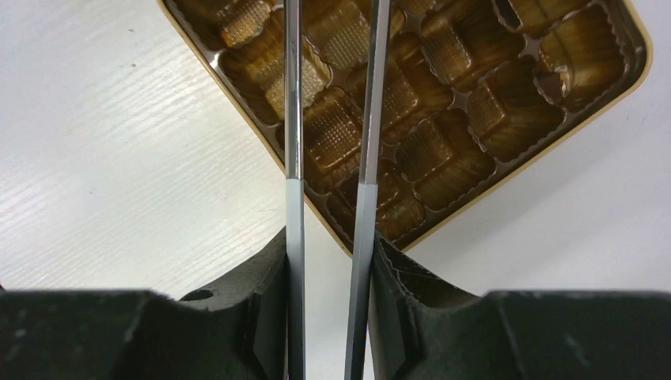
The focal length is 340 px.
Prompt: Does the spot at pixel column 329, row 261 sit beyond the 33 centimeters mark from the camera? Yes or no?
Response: No.

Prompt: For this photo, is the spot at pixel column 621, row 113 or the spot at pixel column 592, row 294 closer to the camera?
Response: The spot at pixel column 592, row 294.

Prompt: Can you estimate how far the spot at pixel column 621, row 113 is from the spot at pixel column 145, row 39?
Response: 31.1 centimeters.

